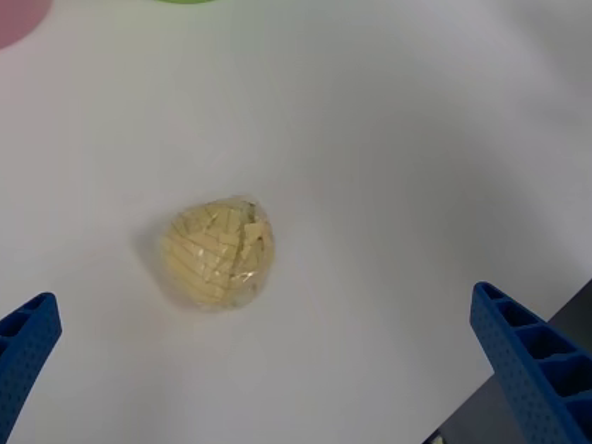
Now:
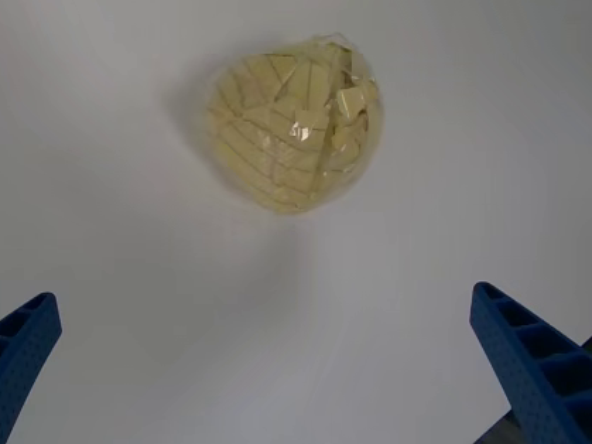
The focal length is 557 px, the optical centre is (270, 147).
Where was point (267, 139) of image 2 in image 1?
[201, 251]
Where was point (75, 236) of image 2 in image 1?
[61, 329]
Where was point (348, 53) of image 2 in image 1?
[253, 206]
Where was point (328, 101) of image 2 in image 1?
[239, 229]
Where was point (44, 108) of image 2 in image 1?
[50, 240]
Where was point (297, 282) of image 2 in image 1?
[217, 371]
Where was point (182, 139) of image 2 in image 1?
[142, 266]
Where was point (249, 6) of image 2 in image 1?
[192, 184]
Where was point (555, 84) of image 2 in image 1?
[397, 243]
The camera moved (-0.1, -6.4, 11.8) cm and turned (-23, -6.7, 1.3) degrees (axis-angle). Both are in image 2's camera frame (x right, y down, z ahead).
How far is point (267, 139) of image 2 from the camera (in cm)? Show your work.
In image 1: (201, 251)
Lens distortion: small
With the camera's turn undone = (201, 251) rotated by (23, 6.7, -1.3) degrees = (267, 25)
Disparity in y = 25 − 139 = -114 px
Pixels from centre = 25 − 147 = -122 px
Depth = (focal length × move down − pixels from centre × move ahead) ÷ disparity = (557 × (-6.4) − (-122) × 11.8) ÷ (-114) = (-3564.8 − (-1439.6)) ÷ (-114) = -2125.2 ÷ (-114) = 18.6 cm
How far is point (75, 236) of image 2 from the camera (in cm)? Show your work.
In image 1: (61, 329)
Lens distortion: small
With the camera's turn undone = (61, 329) rotated by (23, 6.7, -1.3) degrees = (142, 100)
Disparity in y = 100 − 236 = -136 px
Pixels from centre = 100 − 147 = -47 px
Depth = (focal length × move down − pixels from centre × move ahead) ÷ disparity = (557 × (-6.4) − (-47) × 11.8) ÷ (-136) = (-3564.8 − (-554.6)) ÷ (-136) = -3010.2 ÷ (-136) = 22.1 cm
